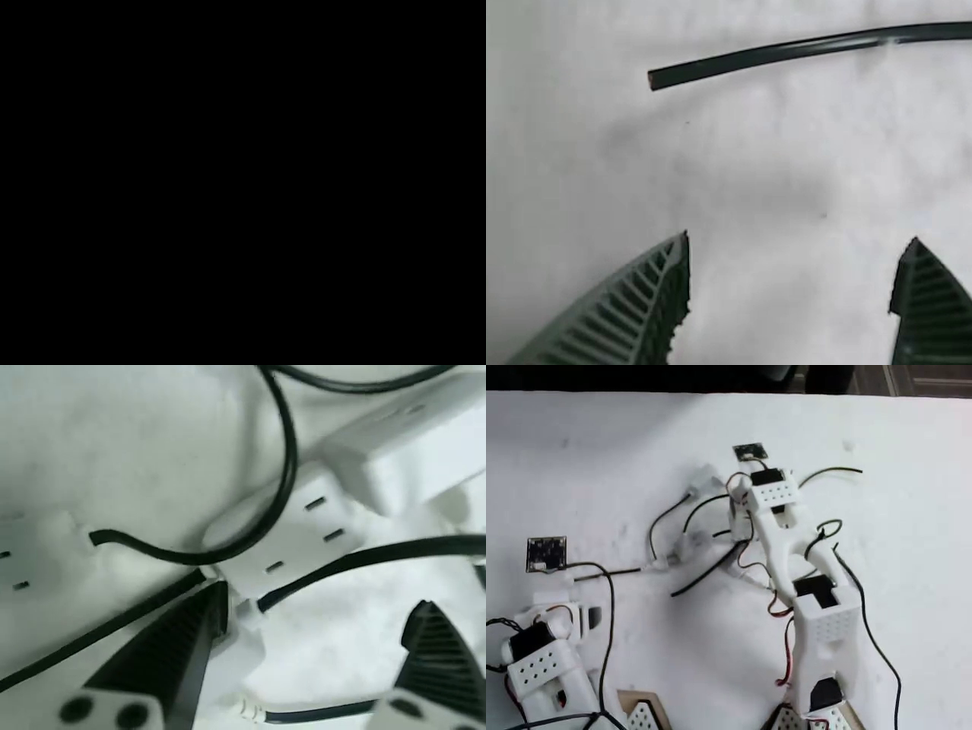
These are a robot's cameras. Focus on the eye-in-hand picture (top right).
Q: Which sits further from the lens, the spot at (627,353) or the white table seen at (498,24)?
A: the white table seen at (498,24)
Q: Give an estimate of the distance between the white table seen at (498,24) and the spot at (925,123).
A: 13.9 centimetres
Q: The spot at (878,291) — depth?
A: 14.9 centimetres
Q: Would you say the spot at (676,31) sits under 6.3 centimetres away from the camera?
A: no
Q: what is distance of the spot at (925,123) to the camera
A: 14.5 centimetres
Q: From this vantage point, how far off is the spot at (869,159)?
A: 14.8 centimetres
